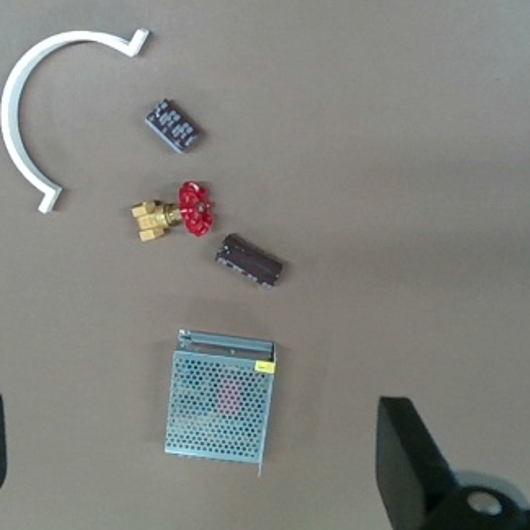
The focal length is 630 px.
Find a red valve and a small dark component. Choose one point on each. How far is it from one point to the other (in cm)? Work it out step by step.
Red valve: at (194, 206), depth ≈ 58.3 cm
Small dark component: at (237, 255), depth ≈ 61.0 cm
Offset across the image ≈ 6.2 cm
Depth offset = 61.0 - 58.3 = 2.7 cm
Straight-line distance = √(offset across the image² + depth offset²) = √(6.2² + 2.7²) = 6.8 cm
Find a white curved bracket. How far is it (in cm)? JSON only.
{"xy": [13, 88], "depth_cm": 59.5}
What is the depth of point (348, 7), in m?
0.588
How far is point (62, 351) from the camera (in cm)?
65.6
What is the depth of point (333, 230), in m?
0.623
